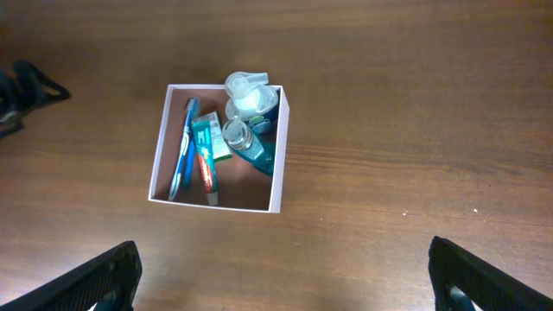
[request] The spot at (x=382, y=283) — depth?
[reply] 0.432 m
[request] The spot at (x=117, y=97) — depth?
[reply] 0.590 m
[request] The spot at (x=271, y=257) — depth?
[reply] 0.469 m
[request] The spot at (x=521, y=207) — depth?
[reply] 0.420 m
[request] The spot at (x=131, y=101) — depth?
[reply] 0.582 m
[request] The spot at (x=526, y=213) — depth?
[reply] 0.417 m
